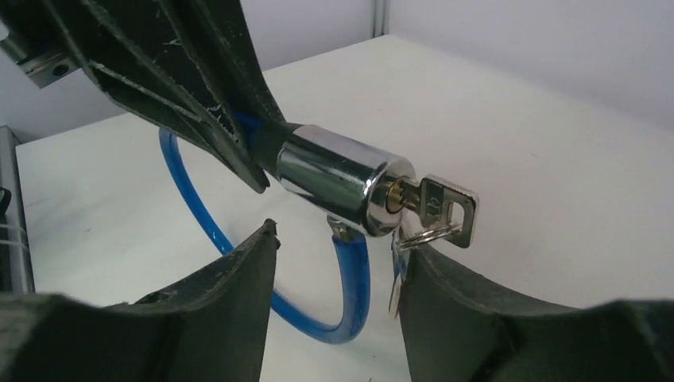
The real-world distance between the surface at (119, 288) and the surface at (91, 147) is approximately 25.6 centimetres.
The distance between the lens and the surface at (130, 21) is 9.7 centimetres.
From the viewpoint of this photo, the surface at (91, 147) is 45.6 centimetres away.
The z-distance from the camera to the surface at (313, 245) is 33.2 centimetres.
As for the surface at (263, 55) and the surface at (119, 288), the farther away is the surface at (263, 55).
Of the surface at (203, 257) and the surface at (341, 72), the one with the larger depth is the surface at (341, 72).
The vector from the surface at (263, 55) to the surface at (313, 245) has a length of 48.9 centimetres.
